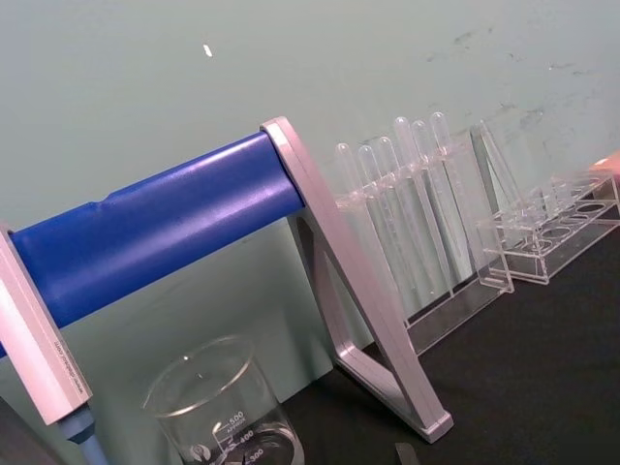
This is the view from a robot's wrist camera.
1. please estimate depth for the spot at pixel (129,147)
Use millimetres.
roughly 415 millimetres
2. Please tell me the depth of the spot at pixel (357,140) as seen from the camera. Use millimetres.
roughly 516 millimetres
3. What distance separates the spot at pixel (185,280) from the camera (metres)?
roughly 0.427 metres
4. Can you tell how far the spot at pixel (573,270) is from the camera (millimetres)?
roughly 475 millimetres
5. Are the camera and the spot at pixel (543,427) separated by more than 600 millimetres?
nope
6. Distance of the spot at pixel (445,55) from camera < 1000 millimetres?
yep
